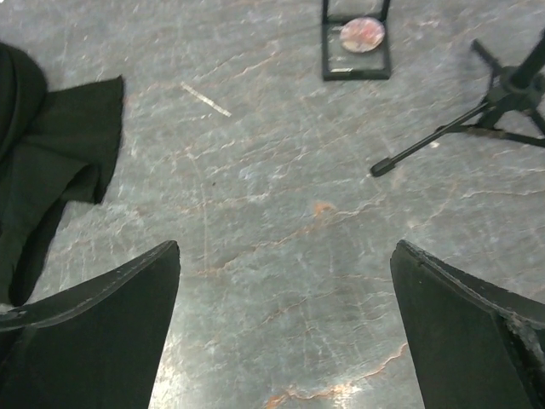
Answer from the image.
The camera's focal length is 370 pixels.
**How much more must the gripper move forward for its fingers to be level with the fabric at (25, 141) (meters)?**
0.197

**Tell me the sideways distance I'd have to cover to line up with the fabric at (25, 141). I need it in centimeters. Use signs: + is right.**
-25.9

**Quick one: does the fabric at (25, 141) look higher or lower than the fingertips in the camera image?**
higher

